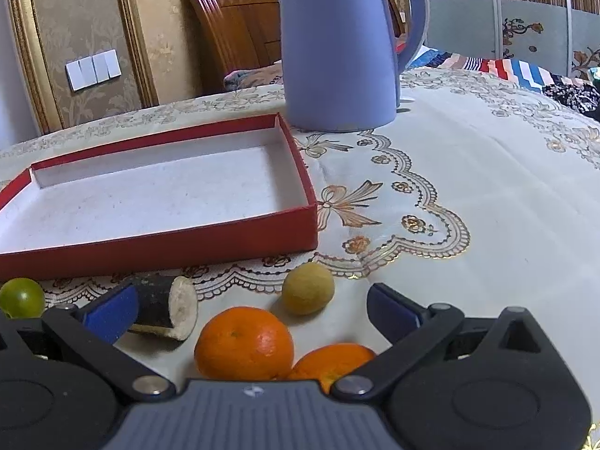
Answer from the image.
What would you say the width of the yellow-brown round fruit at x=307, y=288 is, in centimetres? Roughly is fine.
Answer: Around 3 centimetres across.
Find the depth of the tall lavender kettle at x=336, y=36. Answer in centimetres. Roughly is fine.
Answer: It's 36 centimetres away.
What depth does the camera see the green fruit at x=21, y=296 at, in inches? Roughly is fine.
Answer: Roughly 7 inches.
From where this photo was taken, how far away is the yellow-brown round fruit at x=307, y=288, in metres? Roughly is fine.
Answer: Approximately 0.17 metres.
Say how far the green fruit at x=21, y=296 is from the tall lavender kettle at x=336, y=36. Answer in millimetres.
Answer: About 393 millimetres apart.
